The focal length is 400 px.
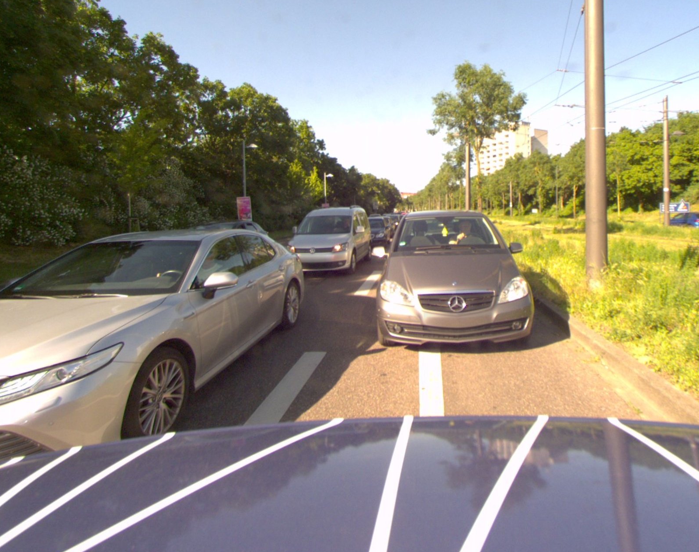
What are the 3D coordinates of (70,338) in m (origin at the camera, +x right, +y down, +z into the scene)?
(-1.82, 0.38, 3.07)

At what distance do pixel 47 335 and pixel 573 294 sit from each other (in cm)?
630

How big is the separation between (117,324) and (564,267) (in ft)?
25.4

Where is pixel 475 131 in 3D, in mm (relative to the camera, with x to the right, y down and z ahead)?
(6034, -6830, 17496)

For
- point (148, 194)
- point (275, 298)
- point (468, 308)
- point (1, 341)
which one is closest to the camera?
point (1, 341)

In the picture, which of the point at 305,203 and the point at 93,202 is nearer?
the point at 93,202

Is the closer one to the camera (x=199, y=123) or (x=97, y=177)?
(x=97, y=177)

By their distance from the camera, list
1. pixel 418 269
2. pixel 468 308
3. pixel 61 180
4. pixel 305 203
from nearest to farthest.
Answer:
1. pixel 468 308
2. pixel 418 269
3. pixel 61 180
4. pixel 305 203

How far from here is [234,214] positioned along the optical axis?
30.3m

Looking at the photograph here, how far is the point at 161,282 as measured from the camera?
482cm

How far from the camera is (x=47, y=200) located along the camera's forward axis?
1773cm

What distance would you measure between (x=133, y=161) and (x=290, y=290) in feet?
57.1

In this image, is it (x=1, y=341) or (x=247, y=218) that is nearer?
(x=1, y=341)

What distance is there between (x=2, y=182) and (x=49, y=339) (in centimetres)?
1701

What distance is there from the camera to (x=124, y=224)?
67.8 feet

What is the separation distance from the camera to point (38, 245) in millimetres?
16716

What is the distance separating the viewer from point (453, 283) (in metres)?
4.35

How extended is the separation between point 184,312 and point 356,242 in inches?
301

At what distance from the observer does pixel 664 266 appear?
8.43m

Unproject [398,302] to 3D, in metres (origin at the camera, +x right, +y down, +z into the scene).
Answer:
(0.57, 0.27, 4.35)

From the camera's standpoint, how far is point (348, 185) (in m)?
58.6

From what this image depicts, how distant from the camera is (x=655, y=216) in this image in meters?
40.9

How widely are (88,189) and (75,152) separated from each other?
5.76 ft
